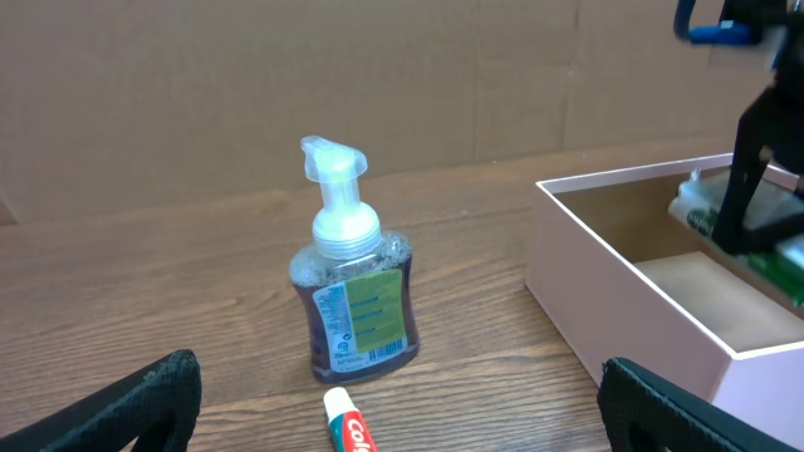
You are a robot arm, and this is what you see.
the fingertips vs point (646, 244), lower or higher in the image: Lower.
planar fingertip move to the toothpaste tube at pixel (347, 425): 3.3 cm to the left, then 14.3 cm down.
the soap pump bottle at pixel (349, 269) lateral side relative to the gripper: Left.
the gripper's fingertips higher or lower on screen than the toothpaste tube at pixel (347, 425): Higher.
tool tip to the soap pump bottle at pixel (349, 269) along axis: 14.4 cm.
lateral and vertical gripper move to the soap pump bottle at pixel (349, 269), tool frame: 3.3 cm to the left, then 6.2 cm down.
